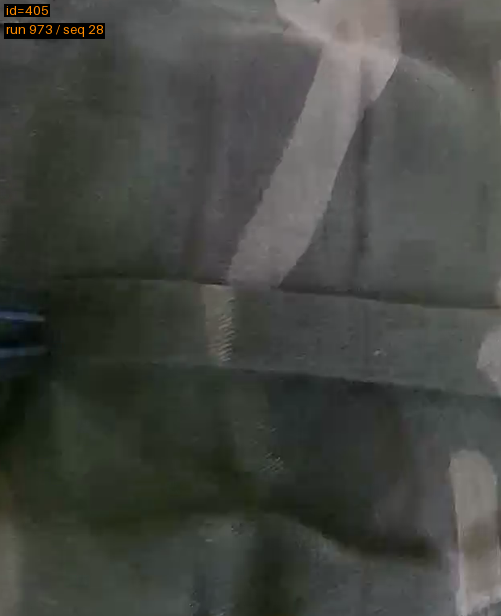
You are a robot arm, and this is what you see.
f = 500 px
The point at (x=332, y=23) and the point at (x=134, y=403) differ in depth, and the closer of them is the point at (x=134, y=403).
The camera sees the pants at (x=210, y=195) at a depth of eleven centimetres.
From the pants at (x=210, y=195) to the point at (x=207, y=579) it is eight centimetres.
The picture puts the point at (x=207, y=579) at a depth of nine centimetres.
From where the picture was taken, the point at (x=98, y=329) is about ten centimetres away.
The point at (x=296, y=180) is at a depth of twelve centimetres.
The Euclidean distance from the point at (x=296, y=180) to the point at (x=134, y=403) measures six centimetres.
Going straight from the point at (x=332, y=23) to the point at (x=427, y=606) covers sixteen centimetres.
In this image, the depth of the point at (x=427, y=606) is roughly ten centimetres.
